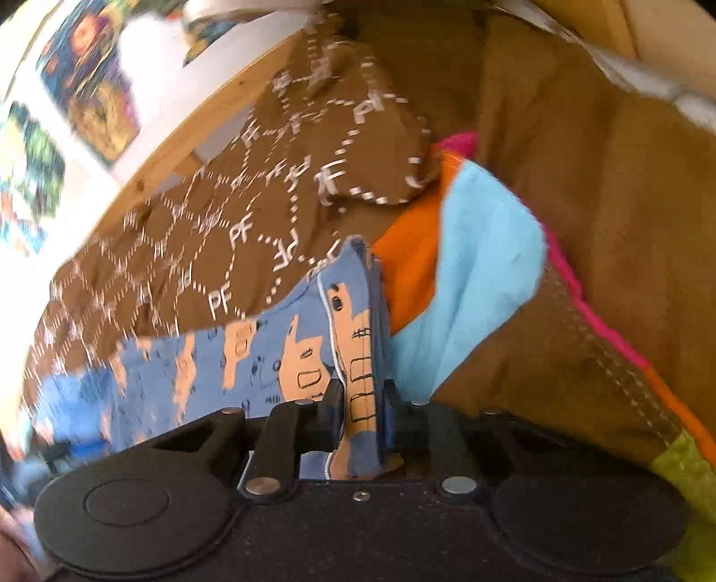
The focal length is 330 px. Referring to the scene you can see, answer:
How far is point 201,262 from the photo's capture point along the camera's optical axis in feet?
1.14

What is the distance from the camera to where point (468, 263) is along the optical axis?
0.13 m

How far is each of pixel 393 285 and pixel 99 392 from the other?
0.50 metres

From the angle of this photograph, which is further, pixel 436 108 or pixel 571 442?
pixel 436 108

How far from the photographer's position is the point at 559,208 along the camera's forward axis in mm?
95

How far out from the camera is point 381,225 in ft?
0.67

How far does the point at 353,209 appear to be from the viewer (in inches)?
8.67

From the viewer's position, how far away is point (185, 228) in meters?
0.48

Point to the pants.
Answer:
[188, 371]

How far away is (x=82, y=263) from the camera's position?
501 mm

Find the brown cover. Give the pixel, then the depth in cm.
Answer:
(251, 210), 31.8 cm

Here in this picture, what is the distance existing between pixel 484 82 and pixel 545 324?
14.2 cm

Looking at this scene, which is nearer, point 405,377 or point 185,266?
point 405,377

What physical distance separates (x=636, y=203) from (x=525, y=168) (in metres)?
0.06

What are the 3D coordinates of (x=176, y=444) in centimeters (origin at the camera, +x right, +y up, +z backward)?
(-4.6, -3.3, -6.9)

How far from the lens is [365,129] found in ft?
0.68

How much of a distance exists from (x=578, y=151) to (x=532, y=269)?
0.06 metres

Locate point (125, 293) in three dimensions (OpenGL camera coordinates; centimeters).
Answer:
(-39.9, 2.7, -46.3)

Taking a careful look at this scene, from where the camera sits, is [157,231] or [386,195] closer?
[386,195]
